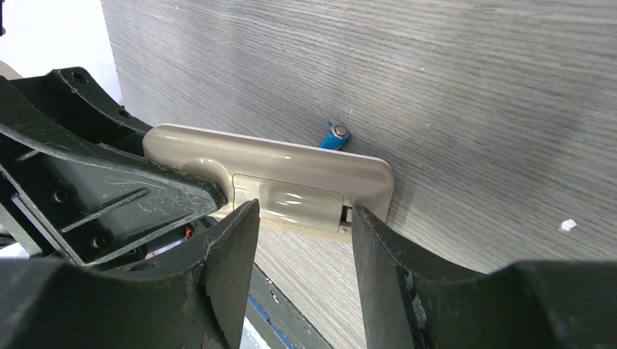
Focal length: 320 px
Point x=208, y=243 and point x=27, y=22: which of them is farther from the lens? point x=27, y=22
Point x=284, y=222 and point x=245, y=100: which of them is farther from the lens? point x=245, y=100
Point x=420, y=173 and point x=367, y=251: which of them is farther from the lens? point x=420, y=173
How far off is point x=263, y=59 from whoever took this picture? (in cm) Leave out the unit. 20.8
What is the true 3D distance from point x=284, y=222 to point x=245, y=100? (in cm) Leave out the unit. 12.0
